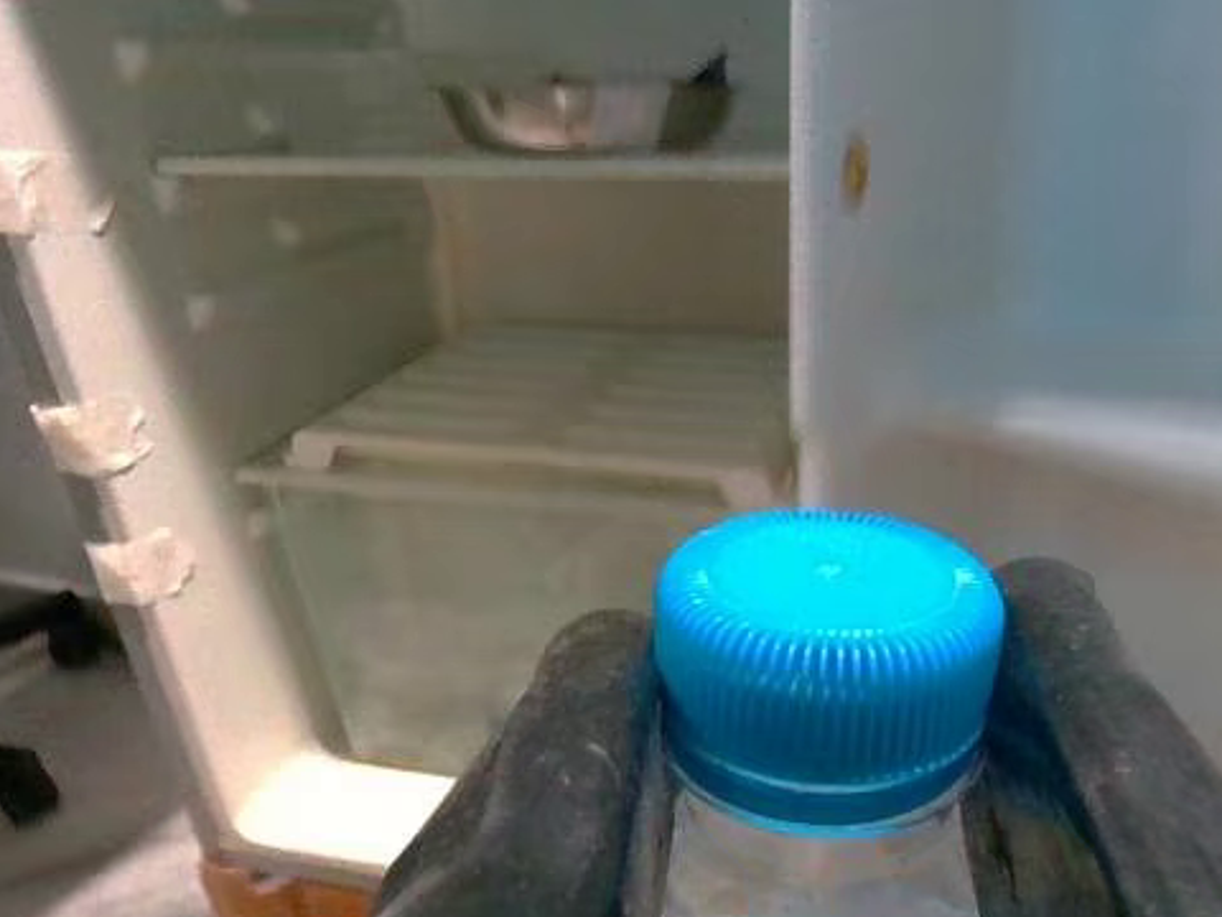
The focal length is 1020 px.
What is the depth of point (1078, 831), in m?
0.065
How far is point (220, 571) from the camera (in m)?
0.622
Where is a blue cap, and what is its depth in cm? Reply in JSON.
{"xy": [826, 650], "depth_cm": 7.4}
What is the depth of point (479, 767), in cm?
6.9
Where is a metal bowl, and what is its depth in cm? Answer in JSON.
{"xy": [584, 108], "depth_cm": 46.8}
